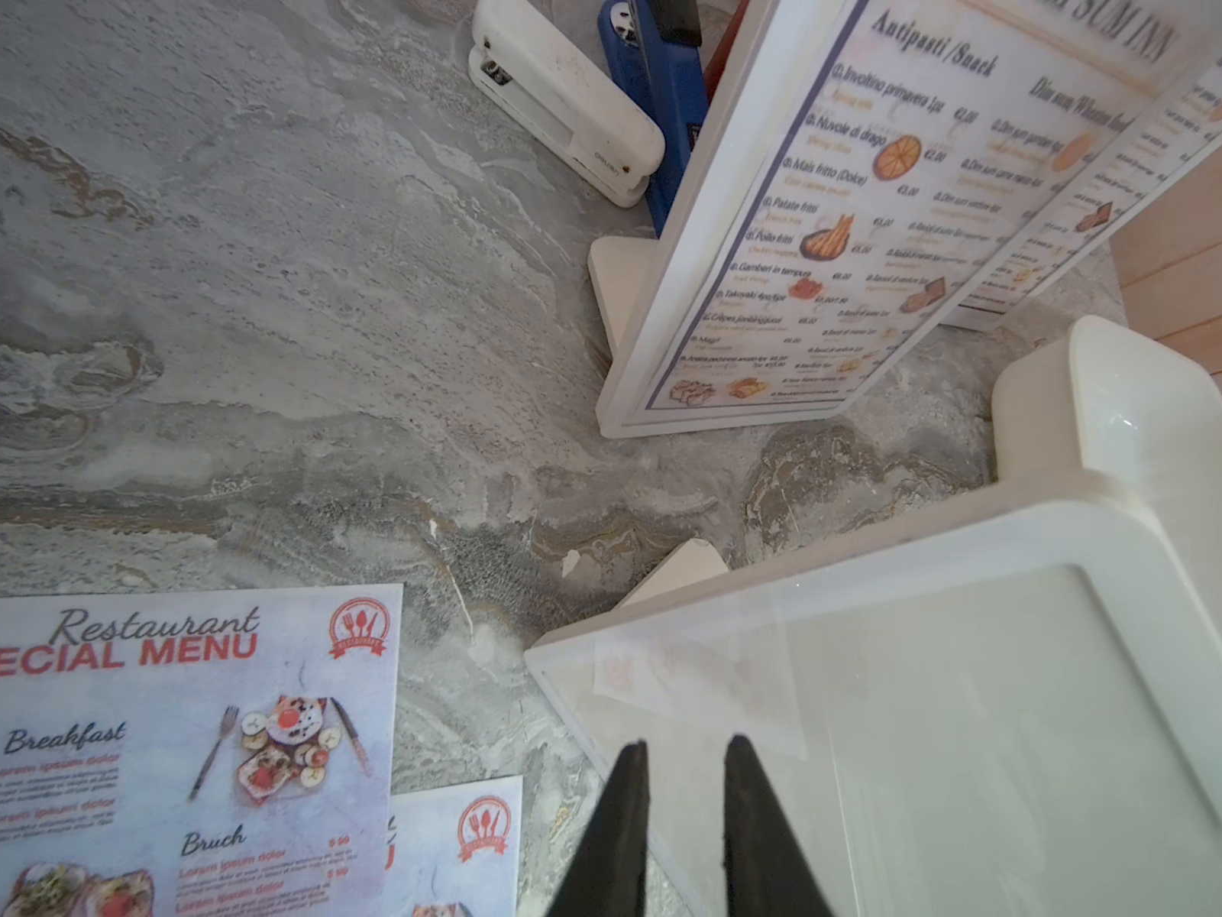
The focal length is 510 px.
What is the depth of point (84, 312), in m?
0.186
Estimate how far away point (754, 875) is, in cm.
6.4
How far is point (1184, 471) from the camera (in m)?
0.442
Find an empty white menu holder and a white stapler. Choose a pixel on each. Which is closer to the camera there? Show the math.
Empty white menu holder: pixel (959, 714), depth ≈ 10.1 cm
White stapler: pixel (568, 104), depth ≈ 25.4 cm
Comparison: 10.1 < 25.4
Answer: empty white menu holder
